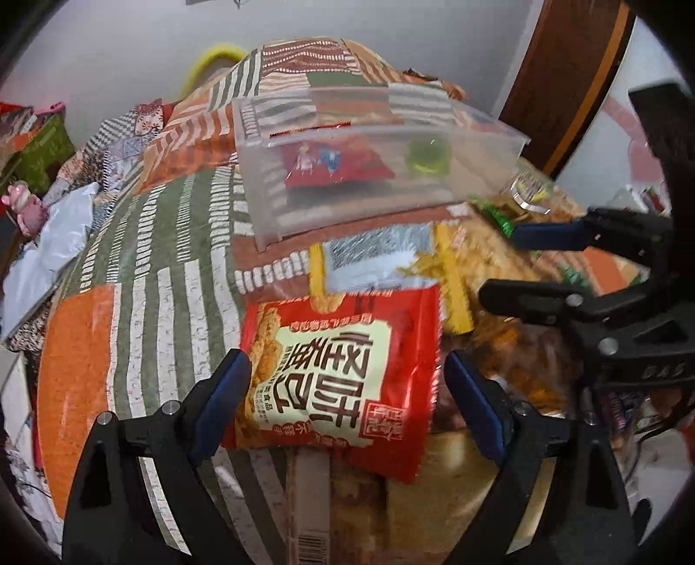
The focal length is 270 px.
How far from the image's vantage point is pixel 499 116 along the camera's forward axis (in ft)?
5.653

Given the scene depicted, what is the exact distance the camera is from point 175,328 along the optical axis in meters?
0.142

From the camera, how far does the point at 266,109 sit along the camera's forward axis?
281 mm

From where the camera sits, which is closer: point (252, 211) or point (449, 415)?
point (449, 415)

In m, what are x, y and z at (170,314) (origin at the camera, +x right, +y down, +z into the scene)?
(-0.117, 0.022, 0.147)

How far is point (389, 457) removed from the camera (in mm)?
80

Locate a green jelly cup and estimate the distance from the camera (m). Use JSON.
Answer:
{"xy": [425, 156], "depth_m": 0.169}

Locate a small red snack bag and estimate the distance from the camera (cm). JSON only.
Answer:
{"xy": [334, 167], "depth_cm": 15.0}

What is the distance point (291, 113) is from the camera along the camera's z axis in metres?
0.283

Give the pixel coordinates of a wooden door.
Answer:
(569,74)

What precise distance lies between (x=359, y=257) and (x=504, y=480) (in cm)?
12.9

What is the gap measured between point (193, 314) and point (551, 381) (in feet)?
0.724

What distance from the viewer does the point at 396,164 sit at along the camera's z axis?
0.166 meters

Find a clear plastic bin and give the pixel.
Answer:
[382, 208]

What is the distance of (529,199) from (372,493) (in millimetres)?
241

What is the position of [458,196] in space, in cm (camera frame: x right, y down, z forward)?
(9.9, -7.6, 21.8)

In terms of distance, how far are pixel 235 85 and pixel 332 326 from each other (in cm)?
50.1

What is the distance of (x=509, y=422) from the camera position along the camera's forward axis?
6.1cm

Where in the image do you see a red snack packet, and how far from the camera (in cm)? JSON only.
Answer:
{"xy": [343, 365], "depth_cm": 9.7}

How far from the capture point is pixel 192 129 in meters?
0.294

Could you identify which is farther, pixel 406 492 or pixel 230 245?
pixel 230 245

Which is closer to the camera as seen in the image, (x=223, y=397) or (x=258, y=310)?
(x=223, y=397)
